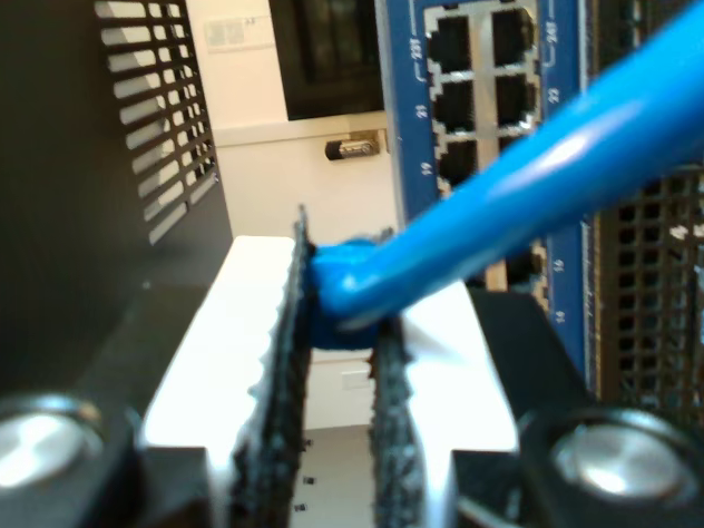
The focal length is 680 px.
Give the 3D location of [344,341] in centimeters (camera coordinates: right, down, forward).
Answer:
(-0.1, 1.1, 10.0)

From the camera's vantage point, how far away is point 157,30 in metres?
0.48

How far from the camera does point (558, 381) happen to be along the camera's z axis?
77 mm

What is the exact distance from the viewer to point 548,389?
0.08 m

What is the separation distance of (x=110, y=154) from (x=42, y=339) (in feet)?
0.40

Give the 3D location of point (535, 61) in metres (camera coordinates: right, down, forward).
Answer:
(0.045, -0.050, 0.168)

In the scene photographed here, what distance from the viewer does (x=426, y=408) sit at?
0.07 meters

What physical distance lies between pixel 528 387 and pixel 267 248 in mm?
46

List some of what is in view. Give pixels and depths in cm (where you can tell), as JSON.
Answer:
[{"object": "switch", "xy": [485, 64], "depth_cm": 17.0}, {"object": "cable", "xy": [518, 209]}, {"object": "black perforated panel", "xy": [152, 130], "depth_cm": 44.5}, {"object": "dark mesh grille", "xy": [652, 299]}]

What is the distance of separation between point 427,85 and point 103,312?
25.0cm

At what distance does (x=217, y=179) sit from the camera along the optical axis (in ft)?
1.92

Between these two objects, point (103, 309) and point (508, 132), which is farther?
point (103, 309)

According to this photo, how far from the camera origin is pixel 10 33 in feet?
0.98

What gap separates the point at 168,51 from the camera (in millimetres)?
493

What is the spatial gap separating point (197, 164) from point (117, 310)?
0.622 ft

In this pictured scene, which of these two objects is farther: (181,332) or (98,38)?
(98,38)

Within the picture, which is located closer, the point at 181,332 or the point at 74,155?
the point at 181,332

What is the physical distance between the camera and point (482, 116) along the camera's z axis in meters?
0.17
